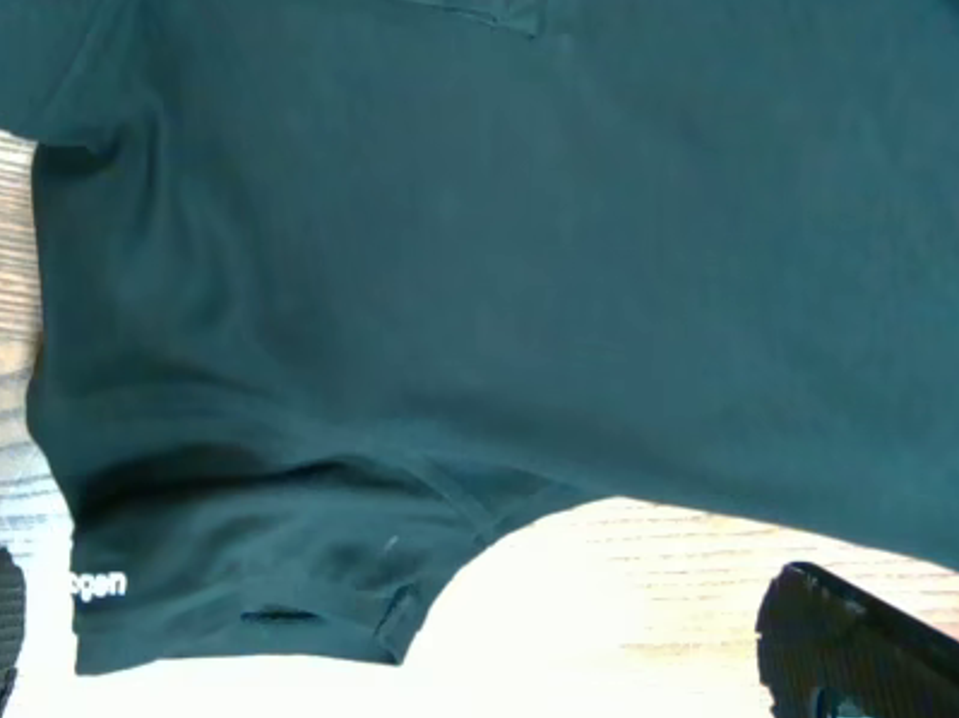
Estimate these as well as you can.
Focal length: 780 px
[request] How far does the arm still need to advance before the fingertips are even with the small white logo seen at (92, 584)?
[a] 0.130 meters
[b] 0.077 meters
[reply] a
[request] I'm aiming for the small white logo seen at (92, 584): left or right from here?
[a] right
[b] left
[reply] b
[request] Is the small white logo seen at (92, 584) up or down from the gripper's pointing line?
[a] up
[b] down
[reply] b
